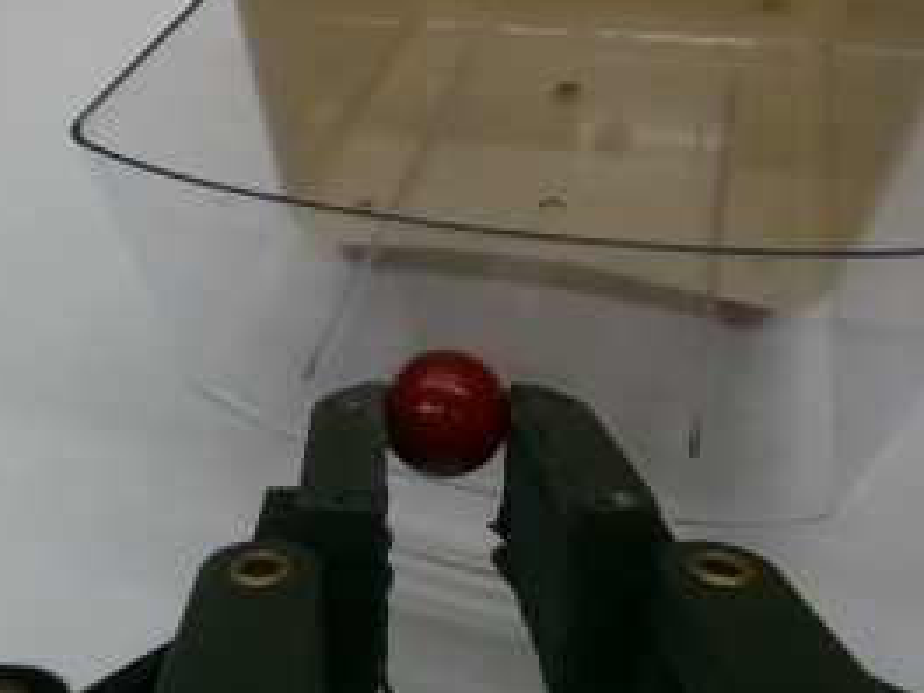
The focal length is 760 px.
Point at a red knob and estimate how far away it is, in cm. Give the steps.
Position in the image: (446, 407)
Opposite edges: (448, 351), (448, 477)
Span in pixels = 477 - 351 = 126 px
Physical span ≈ 1.7 cm
Distance from the camera = focal length · physical span / span in pixels = 760 · 1.7 / 126 = 10.3 cm
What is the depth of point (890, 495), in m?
0.15
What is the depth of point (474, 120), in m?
0.24
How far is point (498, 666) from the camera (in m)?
0.14
